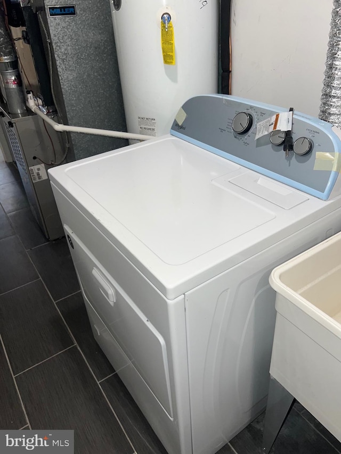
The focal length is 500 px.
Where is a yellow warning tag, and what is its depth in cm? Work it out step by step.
Position in the image: (168, 43)
Edges: (168, 23), (169, 64)
Size in the image = √((169 − 168)² + (64 − 23)²) = 41 px
Real size ≈ 17.4 cm
Depth = focal length × real size ÷ size in the image = 500 × 17.4 ÷ 41 = 212.2 cm
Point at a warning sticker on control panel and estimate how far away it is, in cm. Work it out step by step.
Position in the image: (275, 124)
Edges: (256, 132), (292, 117)
Size in the image = √((292 − 256)² + (132 − 117)²) = 39 px
Real size ≈ 14.2 cm
Depth = focal length × real size ÷ size in the image = 500 × 14.2 ÷ 39 = 182.1 cm
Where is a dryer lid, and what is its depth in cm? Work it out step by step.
Position in the image: (170, 198)
Edges: (68, 168), (268, 221)
Size in the image = √((268 − 68)² + (221 − 168)²) = 207 px
Real size ≈ 71.8 cm
Depth = focal length × real size ÷ size in the image = 500 × 71.8 ÷ 207 = 173.4 cm
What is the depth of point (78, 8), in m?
2.414
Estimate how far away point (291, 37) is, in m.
2.078
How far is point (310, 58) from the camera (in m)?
2.054
